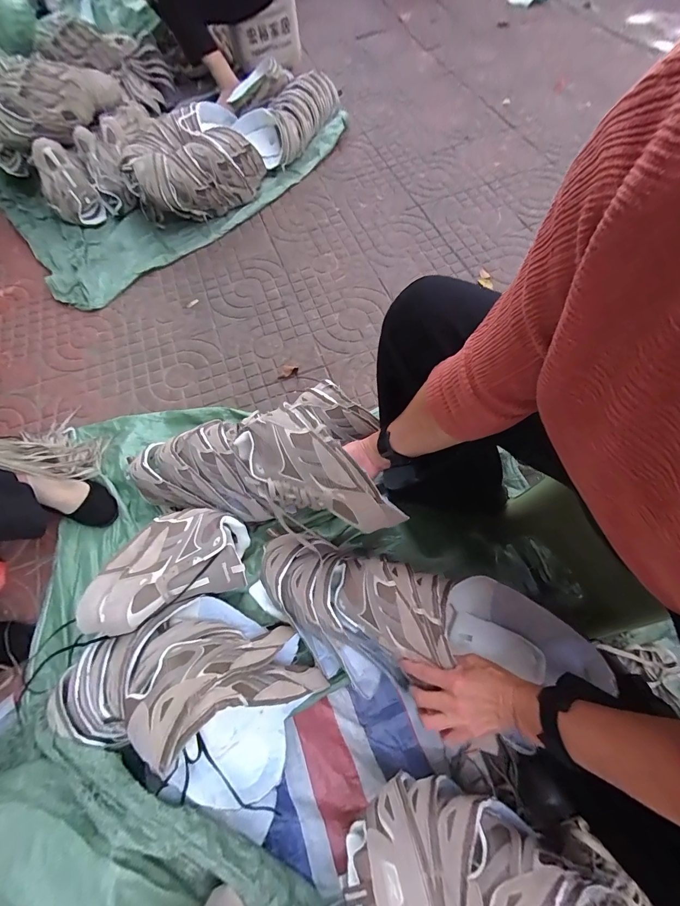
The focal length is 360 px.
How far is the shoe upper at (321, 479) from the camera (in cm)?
52.0
